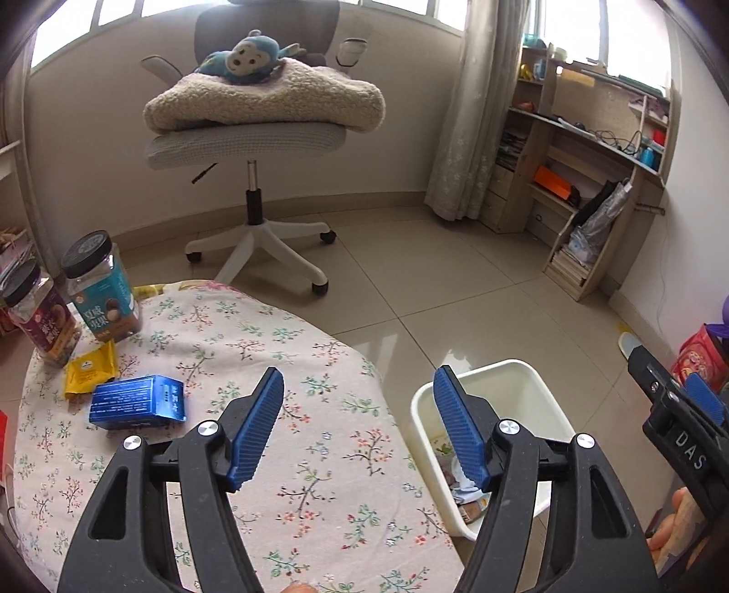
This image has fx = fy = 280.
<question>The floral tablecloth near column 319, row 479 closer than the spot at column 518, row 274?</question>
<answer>yes</answer>
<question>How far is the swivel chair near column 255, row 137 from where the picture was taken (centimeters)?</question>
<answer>46.7 cm</answer>
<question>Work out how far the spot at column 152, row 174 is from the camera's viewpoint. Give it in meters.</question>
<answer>0.846 m</answer>
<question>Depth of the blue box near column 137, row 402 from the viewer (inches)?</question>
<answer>9.1 in</answer>
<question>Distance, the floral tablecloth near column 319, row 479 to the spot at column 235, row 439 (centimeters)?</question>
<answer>22.4 cm</answer>
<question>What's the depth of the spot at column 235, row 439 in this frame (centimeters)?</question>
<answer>6.9 cm</answer>
